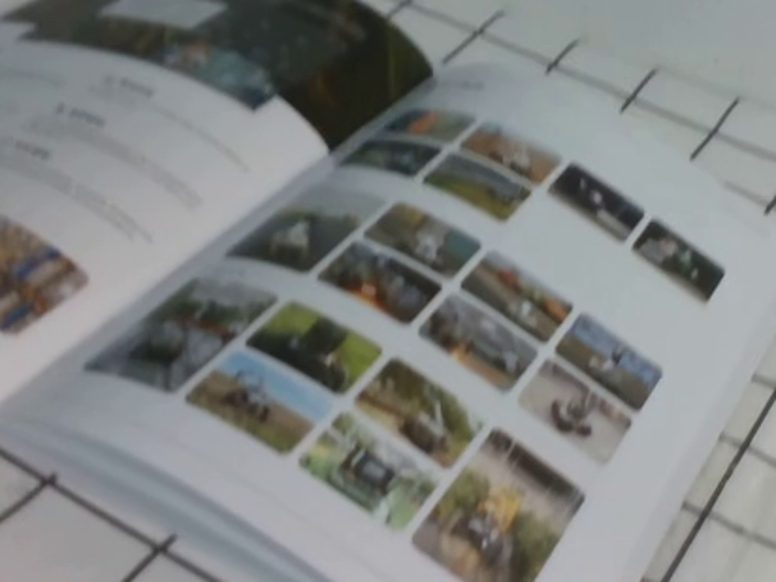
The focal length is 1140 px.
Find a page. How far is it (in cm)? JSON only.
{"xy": [454, 375], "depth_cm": 40.7}
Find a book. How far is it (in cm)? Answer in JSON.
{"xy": [404, 328], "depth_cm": 41.3}
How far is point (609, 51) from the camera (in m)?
0.64
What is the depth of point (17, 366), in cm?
38.8
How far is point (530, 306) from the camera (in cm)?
44.3
